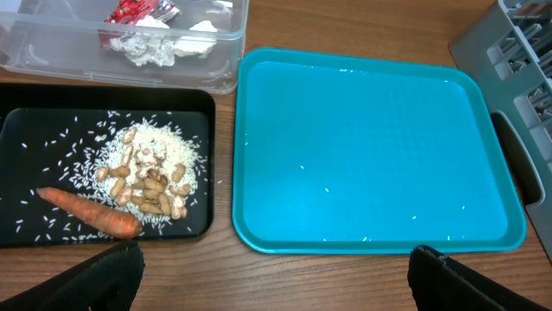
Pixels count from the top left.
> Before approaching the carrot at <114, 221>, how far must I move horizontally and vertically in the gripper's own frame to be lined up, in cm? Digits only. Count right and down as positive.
(-17.2, 11.9)
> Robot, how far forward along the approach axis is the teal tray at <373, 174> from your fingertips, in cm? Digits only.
27.7
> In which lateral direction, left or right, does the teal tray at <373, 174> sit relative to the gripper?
right
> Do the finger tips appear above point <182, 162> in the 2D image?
no
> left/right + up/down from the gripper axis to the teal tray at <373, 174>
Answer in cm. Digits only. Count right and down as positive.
(13.6, 12.6)
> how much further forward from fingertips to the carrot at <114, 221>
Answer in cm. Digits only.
16.3
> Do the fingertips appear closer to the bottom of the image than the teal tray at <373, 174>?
yes
